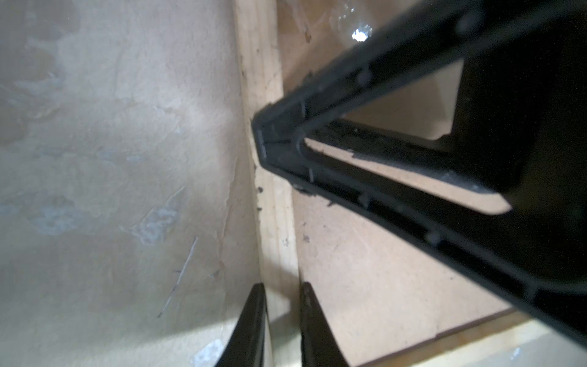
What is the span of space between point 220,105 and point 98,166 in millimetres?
55

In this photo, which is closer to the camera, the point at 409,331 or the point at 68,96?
the point at 68,96

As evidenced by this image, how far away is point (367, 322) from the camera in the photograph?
12.0 cm

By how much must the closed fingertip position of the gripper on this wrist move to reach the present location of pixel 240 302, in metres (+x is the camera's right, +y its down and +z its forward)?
(-0.021, 0.008, 0.010)

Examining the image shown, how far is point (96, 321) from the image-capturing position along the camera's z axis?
91mm

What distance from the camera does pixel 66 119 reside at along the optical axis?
3.18 inches

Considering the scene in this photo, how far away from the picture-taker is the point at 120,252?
90 mm

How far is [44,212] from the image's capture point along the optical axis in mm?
83

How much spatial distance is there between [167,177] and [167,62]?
4.5cm

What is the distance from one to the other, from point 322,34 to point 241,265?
108 millimetres

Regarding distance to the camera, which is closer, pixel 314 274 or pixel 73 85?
pixel 73 85

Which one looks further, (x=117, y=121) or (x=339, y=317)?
(x=339, y=317)

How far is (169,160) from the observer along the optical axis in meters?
0.090

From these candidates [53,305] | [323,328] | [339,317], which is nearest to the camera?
[323,328]

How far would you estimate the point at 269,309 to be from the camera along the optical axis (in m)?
0.090

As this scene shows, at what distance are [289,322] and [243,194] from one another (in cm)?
5.8

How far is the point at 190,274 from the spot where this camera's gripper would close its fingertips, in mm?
44

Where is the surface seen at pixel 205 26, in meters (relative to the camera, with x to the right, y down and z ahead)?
(-0.033, -0.060, 0.087)

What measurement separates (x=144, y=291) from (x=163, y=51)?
0.099m

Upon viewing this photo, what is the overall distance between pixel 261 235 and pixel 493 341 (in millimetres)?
176

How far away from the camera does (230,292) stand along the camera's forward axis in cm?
10.2

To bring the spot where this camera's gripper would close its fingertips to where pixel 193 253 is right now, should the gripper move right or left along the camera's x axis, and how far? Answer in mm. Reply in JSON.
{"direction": "left", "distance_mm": 41}

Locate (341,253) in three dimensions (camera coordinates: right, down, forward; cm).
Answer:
(3.1, 3.8, 11.1)

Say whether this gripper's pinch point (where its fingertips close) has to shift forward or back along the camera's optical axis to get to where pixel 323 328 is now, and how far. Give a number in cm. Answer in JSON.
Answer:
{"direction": "back", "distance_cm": 2.8}

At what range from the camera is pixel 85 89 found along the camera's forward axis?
8.1 centimetres

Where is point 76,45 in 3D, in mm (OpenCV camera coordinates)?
(-79, -48, 79)

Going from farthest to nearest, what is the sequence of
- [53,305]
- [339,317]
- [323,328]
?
1. [339,317]
2. [53,305]
3. [323,328]
